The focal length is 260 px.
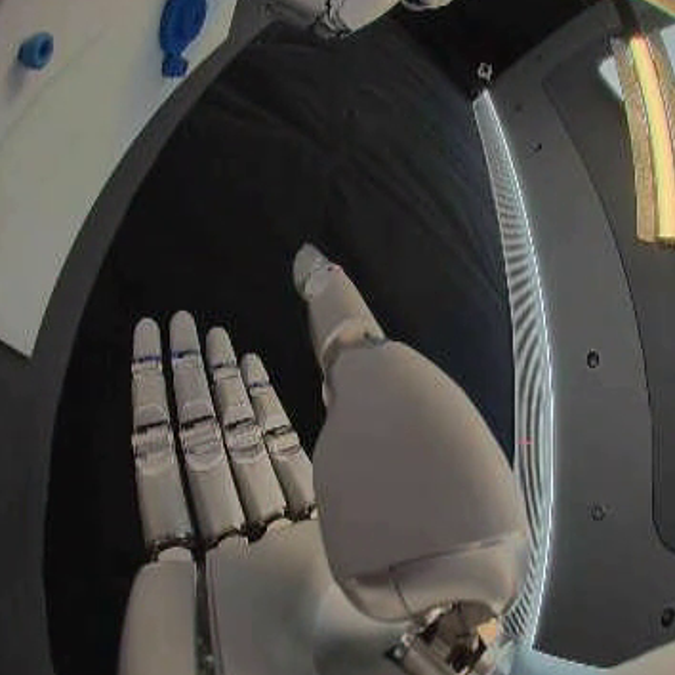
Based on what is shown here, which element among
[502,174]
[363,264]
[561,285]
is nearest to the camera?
[363,264]

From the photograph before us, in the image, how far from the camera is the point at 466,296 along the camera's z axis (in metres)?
1.226

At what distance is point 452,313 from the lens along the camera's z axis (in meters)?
1.139

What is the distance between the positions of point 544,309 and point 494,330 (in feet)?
1.332

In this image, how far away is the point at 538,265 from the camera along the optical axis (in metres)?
1.374

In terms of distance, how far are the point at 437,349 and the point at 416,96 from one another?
1.419 meters

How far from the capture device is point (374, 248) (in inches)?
37.56

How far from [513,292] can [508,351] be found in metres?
0.356

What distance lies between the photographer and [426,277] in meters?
1.080

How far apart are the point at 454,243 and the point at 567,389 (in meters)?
0.940

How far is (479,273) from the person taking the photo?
134.8cm

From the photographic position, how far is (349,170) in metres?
0.962

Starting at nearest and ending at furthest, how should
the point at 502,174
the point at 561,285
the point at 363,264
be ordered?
the point at 363,264
the point at 561,285
the point at 502,174

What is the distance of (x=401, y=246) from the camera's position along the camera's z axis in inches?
40.63

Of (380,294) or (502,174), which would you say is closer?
(380,294)

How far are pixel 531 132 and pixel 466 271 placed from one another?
1.368 meters

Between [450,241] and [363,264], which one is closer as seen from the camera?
[363,264]

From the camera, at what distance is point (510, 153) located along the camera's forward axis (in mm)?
1651

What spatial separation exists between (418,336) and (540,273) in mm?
1126

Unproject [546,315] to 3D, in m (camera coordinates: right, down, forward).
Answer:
(1.307, -0.139, 1.292)

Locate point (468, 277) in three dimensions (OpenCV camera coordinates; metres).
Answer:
(0.703, -0.270, 1.267)

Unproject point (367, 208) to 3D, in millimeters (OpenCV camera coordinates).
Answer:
(117, -411, 971)

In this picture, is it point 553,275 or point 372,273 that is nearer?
point 372,273
